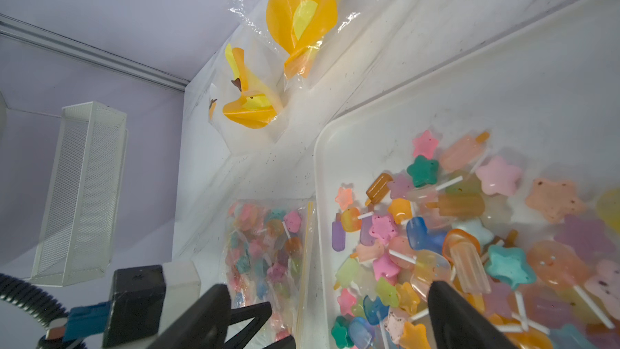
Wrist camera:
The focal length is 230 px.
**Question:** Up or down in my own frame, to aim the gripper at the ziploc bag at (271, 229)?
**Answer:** down

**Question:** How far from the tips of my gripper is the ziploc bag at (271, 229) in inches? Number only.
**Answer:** 8.9

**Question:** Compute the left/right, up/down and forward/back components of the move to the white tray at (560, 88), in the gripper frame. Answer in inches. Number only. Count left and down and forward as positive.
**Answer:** (-5.5, -2.5, 3.2)

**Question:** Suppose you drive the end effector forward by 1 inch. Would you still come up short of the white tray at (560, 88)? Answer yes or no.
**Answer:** Yes

